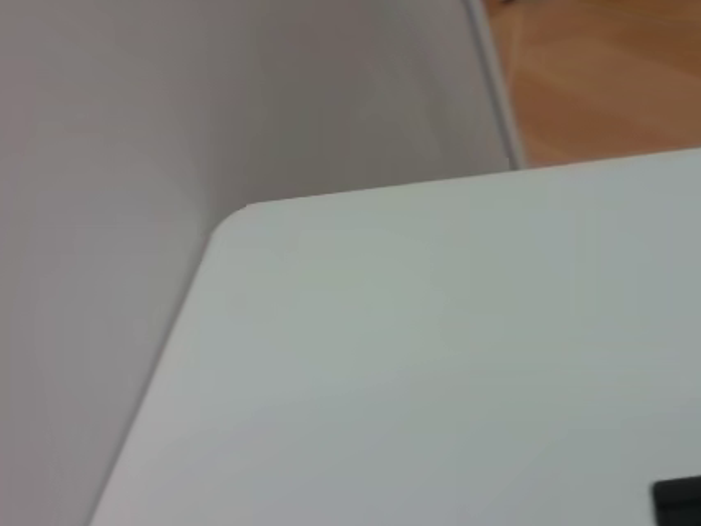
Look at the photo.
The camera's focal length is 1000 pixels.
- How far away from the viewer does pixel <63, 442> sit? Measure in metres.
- 0.467 metres
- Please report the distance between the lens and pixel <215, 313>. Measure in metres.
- 0.565 metres
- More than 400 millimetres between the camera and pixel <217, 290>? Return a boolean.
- True
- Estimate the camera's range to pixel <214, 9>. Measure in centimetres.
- 63.6 centimetres
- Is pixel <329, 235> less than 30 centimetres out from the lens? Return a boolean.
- False
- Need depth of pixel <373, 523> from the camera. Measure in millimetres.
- 427 millimetres
